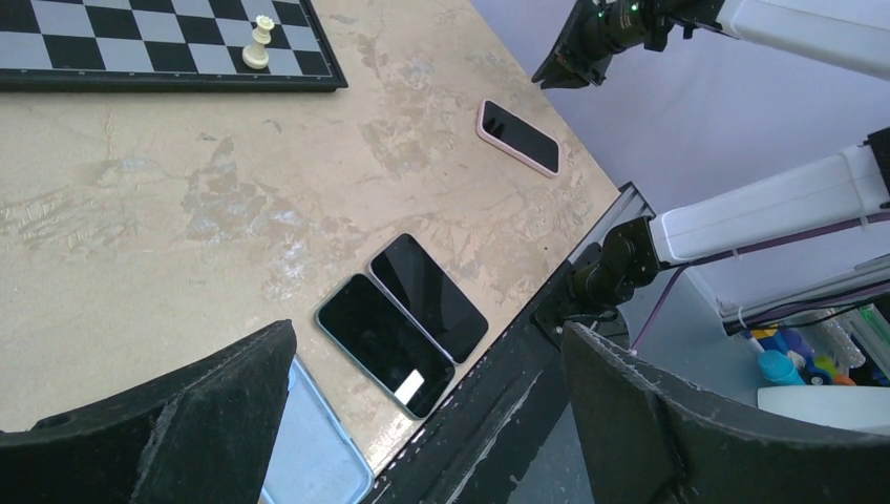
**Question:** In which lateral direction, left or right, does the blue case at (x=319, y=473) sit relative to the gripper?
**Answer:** left

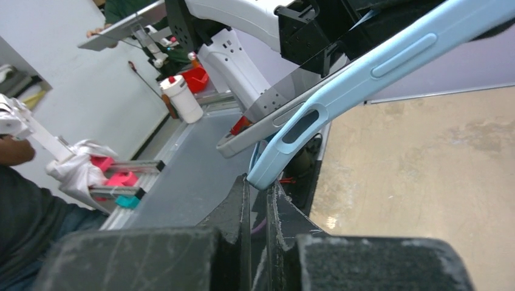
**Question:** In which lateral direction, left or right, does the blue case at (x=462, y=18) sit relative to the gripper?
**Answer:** right

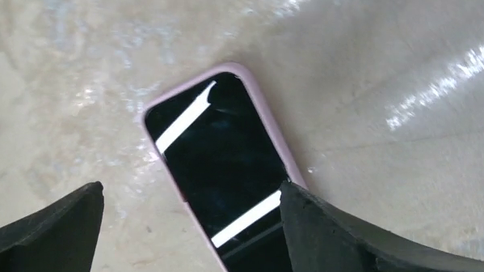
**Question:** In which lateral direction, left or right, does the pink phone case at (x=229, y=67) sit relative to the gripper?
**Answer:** right

